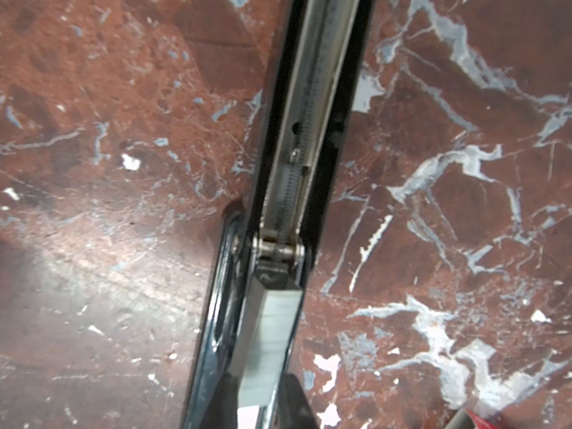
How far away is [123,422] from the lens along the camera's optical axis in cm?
14.8

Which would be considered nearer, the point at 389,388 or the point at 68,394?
the point at 68,394

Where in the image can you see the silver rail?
(331, 31)

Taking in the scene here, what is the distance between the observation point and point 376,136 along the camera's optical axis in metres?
0.129

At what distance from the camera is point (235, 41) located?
0.112 meters

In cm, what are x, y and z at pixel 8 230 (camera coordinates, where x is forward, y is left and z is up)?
(11.9, 9.8, -0.5)

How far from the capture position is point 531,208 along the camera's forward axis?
14.6cm

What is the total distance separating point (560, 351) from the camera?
16.8 centimetres

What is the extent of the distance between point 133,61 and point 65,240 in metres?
0.064

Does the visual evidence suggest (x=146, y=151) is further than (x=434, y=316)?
No

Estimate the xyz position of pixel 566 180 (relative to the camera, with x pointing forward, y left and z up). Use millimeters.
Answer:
(145, -105, 13)

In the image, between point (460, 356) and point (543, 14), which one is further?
point (460, 356)

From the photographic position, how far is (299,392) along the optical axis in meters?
0.088

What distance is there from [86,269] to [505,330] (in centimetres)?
16.9

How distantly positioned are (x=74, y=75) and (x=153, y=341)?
0.095m

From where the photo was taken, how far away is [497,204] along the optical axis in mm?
144

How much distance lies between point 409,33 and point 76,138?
0.117 meters

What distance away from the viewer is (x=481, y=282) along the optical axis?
15.3 cm
